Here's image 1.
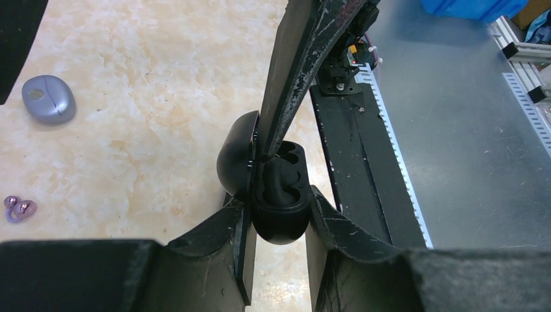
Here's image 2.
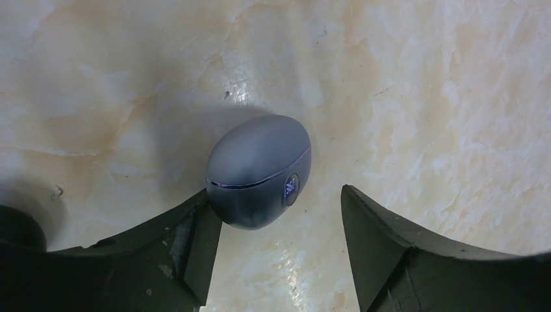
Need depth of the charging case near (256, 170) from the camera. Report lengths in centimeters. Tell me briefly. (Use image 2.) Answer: Roughly 11.6 centimeters.
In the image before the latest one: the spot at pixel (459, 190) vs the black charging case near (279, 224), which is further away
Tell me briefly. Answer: It's the spot at pixel (459, 190).
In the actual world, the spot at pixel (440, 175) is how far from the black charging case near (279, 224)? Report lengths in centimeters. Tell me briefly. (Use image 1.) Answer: Roughly 43.8 centimeters in a straight line.
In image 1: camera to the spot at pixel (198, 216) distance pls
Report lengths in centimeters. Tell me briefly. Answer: Close to 33.8 centimeters.
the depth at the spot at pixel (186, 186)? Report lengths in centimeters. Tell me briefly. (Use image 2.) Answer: 14.5 centimeters from the camera.
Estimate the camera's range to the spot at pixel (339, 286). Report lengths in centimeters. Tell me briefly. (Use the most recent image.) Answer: Close to 22.1 centimeters.
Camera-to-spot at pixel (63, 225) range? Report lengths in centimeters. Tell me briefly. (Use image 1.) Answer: Close to 29.9 centimeters.
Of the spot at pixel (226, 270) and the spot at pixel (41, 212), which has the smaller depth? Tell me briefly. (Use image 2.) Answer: The spot at pixel (41, 212).
